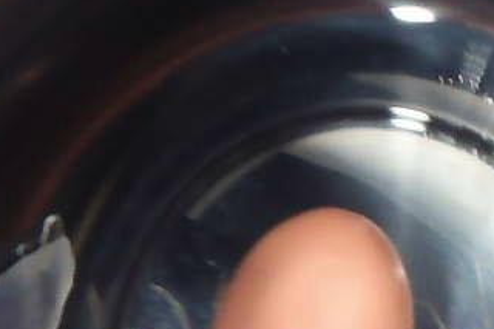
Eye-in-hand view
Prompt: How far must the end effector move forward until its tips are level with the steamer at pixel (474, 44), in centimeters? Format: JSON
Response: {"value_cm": 4.7}

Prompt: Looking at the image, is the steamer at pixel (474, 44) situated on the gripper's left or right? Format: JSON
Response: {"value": "right"}

